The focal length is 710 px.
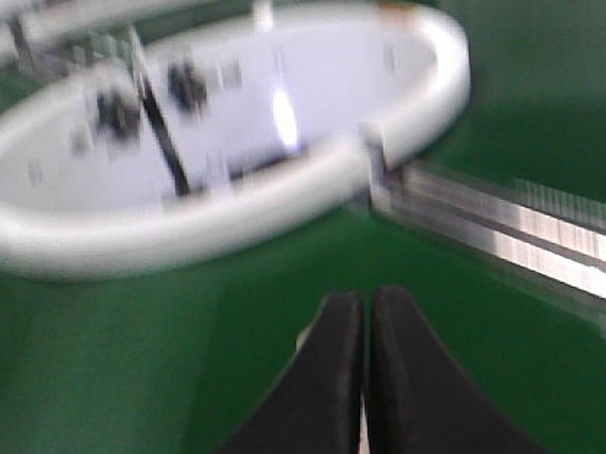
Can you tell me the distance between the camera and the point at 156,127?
44.50 inches

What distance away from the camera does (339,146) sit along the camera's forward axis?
692mm

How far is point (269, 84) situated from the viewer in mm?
1165

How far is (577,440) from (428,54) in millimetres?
592

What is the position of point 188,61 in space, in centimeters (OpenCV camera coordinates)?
(-18.1, -26.3, 112.3)

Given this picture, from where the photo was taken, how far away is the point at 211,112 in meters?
1.170

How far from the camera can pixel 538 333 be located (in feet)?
1.583

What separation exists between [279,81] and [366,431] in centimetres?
107.5

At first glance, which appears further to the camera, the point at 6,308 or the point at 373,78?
the point at 373,78

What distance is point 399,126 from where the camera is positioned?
71.2 cm

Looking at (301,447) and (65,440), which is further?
(65,440)

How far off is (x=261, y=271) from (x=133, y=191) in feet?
1.791

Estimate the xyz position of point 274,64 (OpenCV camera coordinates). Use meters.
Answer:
(-0.048, -0.267, 1.151)

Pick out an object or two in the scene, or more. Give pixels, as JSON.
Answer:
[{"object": "ring", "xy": [208, 203]}]

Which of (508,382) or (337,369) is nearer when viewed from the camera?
(337,369)

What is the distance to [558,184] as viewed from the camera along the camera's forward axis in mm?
625

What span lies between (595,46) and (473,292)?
0.482 meters

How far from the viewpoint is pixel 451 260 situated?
0.569m
